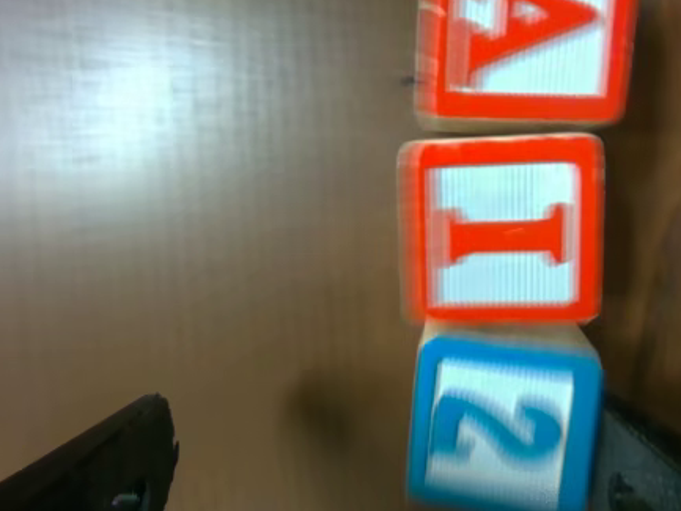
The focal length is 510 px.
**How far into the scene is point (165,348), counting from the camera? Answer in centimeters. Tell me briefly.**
About 13.0 centimeters.

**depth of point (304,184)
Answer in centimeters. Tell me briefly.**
11.6 centimeters from the camera.

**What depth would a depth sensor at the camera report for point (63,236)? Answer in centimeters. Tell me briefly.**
Close to 13.1 centimeters.

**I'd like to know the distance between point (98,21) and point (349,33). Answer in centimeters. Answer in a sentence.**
It comes to 5.9 centimeters.

